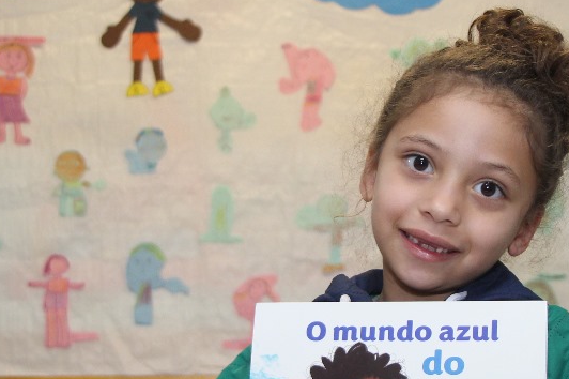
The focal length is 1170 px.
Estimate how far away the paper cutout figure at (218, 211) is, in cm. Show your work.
Edge pixels: (221, 185), (221, 243)
True size: about 12.8 cm
Apparent size = 243 - 185 = 58 px
Depth = focal length * true size / apparent size = 1170 * 12.8 / 58 = 258.2 cm
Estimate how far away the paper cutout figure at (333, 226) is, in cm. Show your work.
Edge pixels: (311, 204), (343, 269)
True size: about 16.0 cm
Apparent size = sqrt((343 - 311)^2 + (269 - 204)^2) = 72 px
Depth = focal length * true size / apparent size = 1170 * 16.0 / 72 = 260.0 cm
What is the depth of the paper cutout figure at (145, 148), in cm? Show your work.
Edge pixels: (146, 127), (146, 174)
True size: about 10.2 cm
Apparent size = 174 - 127 = 47 px
Depth = focal length * true size / apparent size = 1170 * 10.2 / 47 = 253.9 cm
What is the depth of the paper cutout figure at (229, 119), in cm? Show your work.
Edge pixels: (250, 112), (219, 149)
True size: about 10.6 cm
Apparent size = sqrt((250 - 219)^2 + (149 - 112)^2) = 48 px
Depth = focal length * true size / apparent size = 1170 * 10.6 / 48 = 258.4 cm
